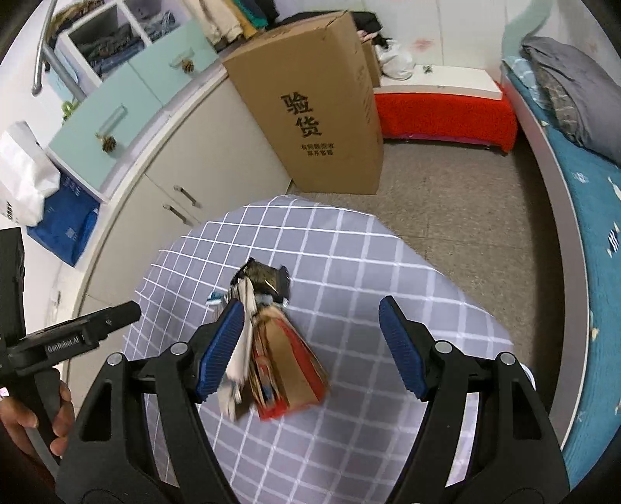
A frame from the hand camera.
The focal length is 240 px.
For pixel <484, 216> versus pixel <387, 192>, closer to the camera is pixel <484, 216>.
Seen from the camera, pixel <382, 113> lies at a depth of 42.0 inches.
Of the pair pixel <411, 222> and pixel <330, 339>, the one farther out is pixel <411, 222>.
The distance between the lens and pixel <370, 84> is 34.5 inches.
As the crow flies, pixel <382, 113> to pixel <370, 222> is 41.0 inches.
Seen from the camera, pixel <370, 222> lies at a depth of 11.0 inches.
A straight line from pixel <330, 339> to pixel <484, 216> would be 40.9 inches long.
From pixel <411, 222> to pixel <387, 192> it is 8.4 inches.
